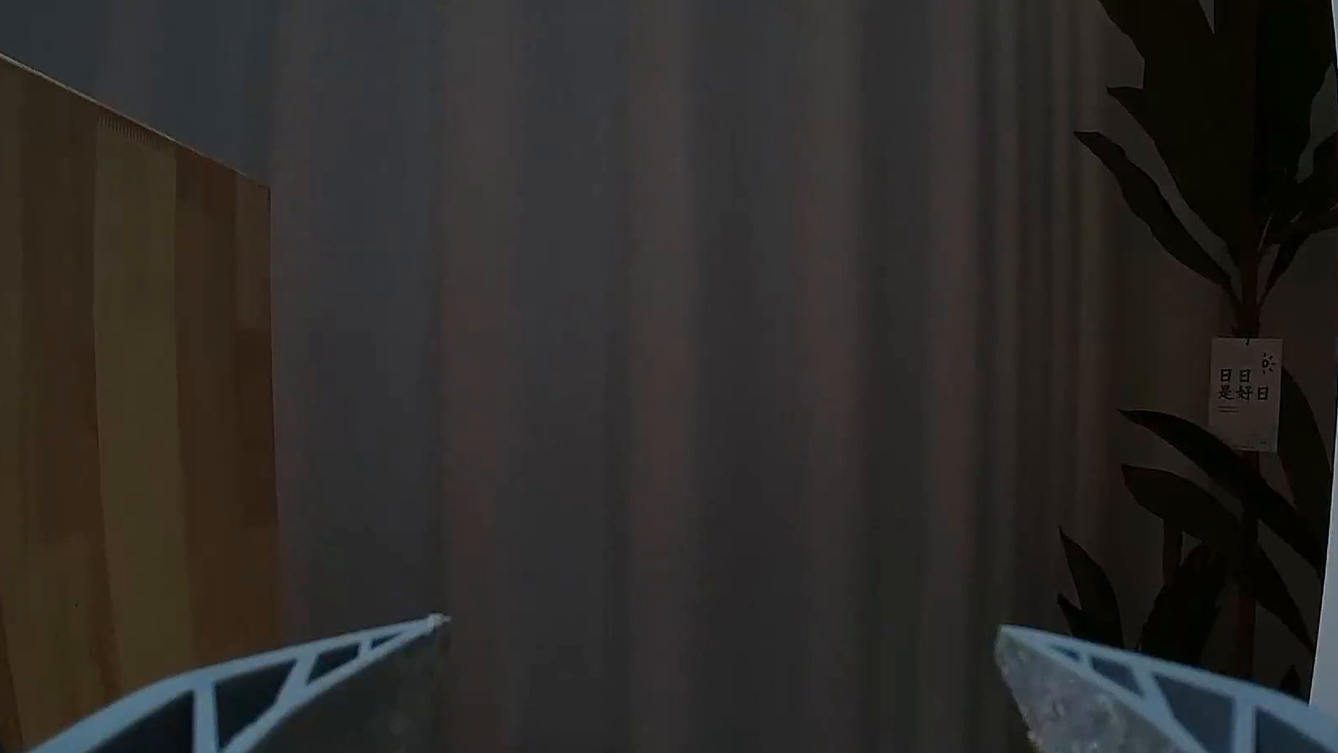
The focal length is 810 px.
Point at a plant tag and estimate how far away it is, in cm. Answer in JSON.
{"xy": [1241, 362], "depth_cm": 85.1}
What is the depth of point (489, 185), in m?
1.006
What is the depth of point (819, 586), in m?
1.073
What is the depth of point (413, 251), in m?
1.007
